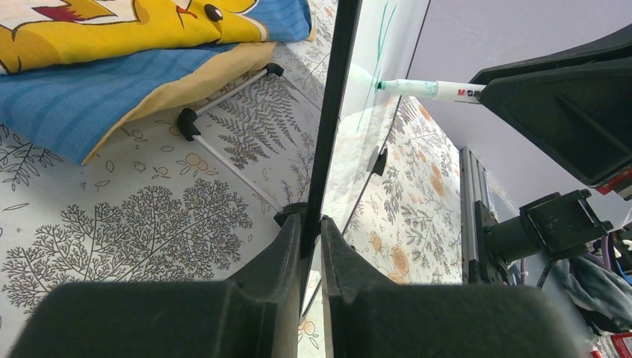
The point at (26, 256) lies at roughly 5.5 inches from the camera.
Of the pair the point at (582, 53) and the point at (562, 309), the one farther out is the point at (562, 309).
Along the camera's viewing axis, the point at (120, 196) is 7.1 inches out.
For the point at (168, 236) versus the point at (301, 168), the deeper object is the point at (301, 168).
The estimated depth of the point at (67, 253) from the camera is 5.9 inches.
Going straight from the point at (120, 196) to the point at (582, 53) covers 10.3 inches.
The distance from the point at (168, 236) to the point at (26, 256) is 2.5 inches.
